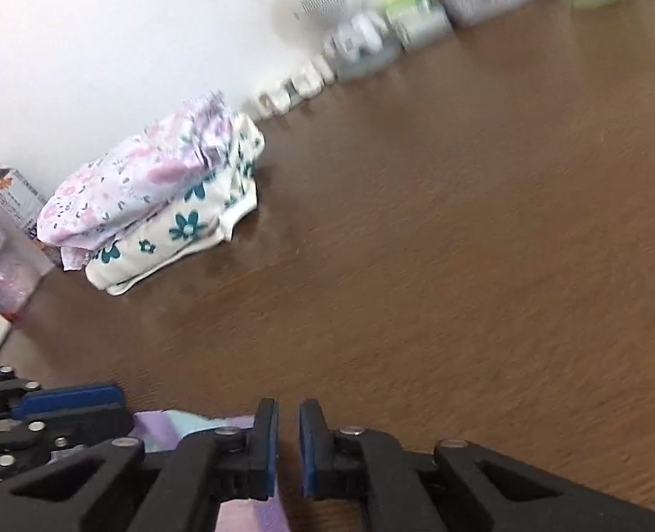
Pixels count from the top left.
Measured from the camera, the closer of the spot at pixel (239, 435) and the spot at pixel (536, 276) is the spot at pixel (239, 435).
The range from the camera to the spot at pixel (427, 294) is 198 mm.
Seen from the camera, the spot at pixel (136, 467) lies at a depth of 75 mm.
